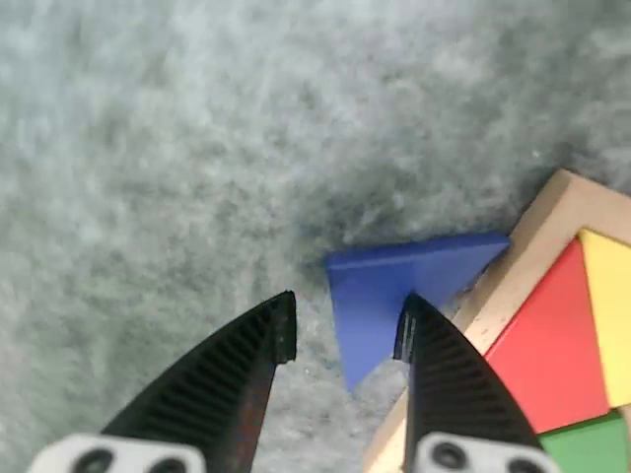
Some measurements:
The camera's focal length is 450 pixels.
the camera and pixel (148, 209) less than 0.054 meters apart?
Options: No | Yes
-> No
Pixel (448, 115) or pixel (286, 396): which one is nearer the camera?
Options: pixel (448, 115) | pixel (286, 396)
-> pixel (448, 115)
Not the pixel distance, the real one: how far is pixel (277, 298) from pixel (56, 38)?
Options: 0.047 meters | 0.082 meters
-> 0.082 meters
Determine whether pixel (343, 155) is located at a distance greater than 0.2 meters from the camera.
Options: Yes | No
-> No
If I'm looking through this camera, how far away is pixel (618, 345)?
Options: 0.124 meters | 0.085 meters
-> 0.124 meters
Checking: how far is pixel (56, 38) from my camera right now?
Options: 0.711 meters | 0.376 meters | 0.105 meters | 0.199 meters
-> 0.105 meters
